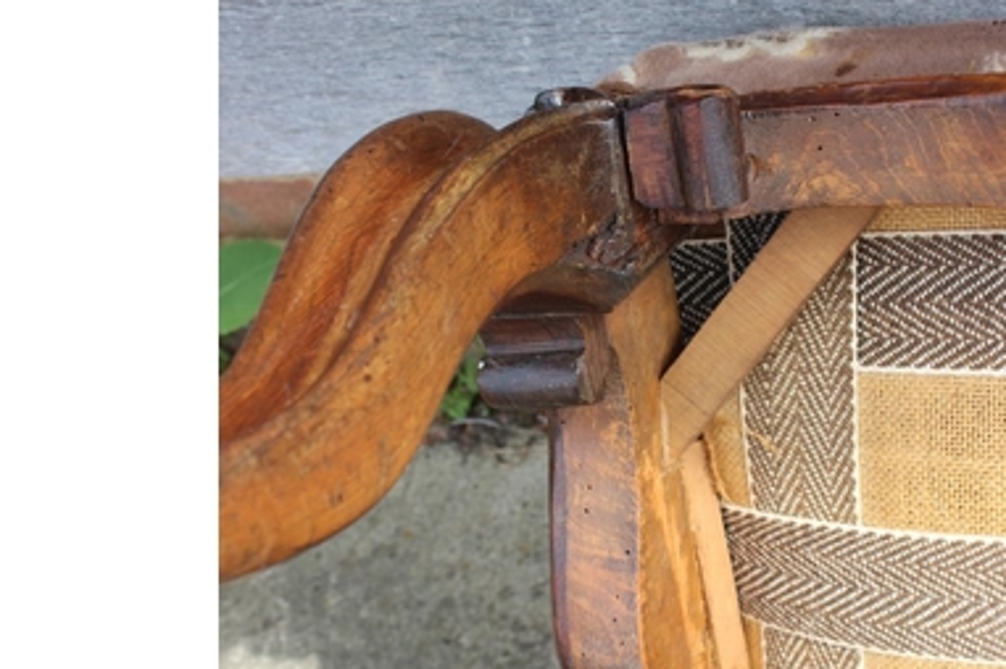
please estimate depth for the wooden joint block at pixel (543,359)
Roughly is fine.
34 inches
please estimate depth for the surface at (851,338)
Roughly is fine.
36 inches
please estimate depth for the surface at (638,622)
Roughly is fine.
36 inches
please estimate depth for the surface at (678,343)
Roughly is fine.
37 inches
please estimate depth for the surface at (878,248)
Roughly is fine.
35 inches
